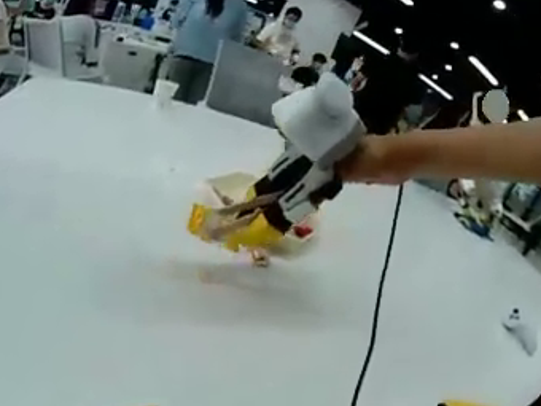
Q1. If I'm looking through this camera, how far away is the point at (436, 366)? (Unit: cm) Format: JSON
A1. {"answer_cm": 41.1}

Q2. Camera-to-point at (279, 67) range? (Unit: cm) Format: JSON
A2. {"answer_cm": 180.2}

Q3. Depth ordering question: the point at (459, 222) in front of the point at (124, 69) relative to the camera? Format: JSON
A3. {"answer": true}

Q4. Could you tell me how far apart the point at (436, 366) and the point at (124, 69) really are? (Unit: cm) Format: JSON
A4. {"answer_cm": 275.9}

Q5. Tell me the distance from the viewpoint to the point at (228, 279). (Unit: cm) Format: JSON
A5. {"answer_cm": 41.9}

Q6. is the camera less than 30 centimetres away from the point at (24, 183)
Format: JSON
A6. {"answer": false}

